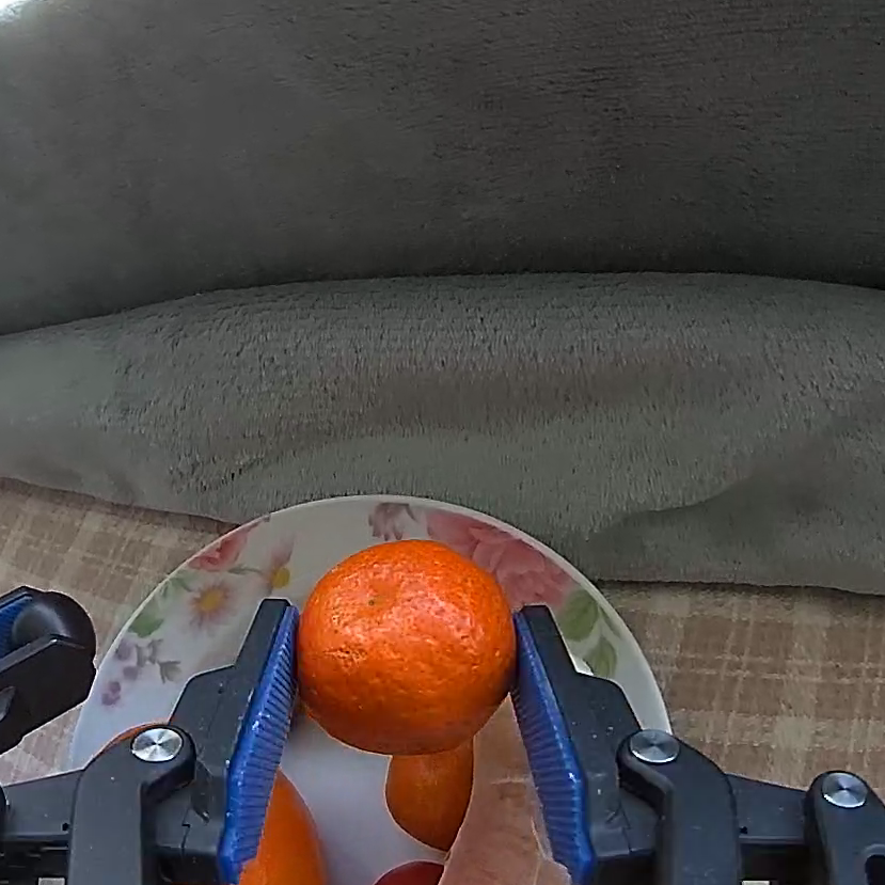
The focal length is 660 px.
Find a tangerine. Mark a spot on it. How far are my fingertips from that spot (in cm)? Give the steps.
Where the fingertips would meet: pixel (402, 635), depth ~ 12.9 cm
Tangerine: pixel (407, 645), depth ~ 10.1 cm
Forward = object depth - fingertip depth = 10.1 - 12.9 = -2.8 cm
Right of the fingertips ~ 0.1 cm
Down from the fingertips ~ -0.6 cm
Straight-line distance = sqrt(forward**2 + right**2 + down**2) = sqrt((-2.8)**2 + 0.1**2 + (-0.6)**2) = 2.9 cm
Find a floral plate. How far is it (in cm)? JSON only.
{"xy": [200, 611], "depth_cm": 20.6}
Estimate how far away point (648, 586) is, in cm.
19.2
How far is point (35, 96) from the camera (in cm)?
16.2
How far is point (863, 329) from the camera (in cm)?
13.2
